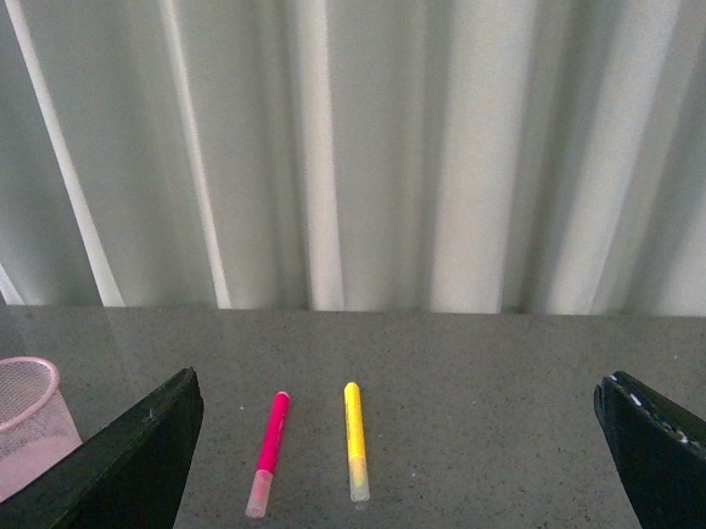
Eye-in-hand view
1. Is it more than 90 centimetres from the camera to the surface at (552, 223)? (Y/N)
N
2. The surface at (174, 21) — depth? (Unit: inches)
19.0 inches
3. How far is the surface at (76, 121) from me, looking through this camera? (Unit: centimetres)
53.9 centimetres
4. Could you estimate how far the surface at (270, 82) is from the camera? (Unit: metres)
0.562 metres
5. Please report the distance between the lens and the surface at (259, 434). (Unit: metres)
0.460 metres
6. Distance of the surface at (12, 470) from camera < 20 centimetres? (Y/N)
N
